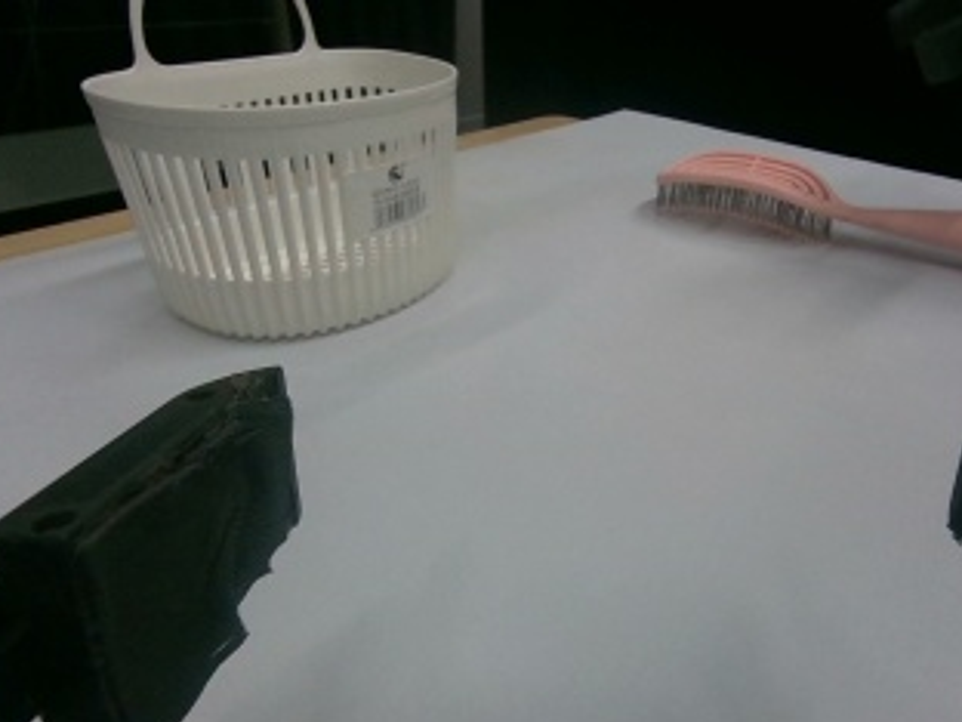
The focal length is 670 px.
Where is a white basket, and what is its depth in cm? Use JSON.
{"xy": [282, 152], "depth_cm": 25.3}
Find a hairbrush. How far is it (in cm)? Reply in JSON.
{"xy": [750, 186], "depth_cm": 42.6}
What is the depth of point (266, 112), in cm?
24.4
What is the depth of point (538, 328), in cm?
32.2
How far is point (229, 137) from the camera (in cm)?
24.5
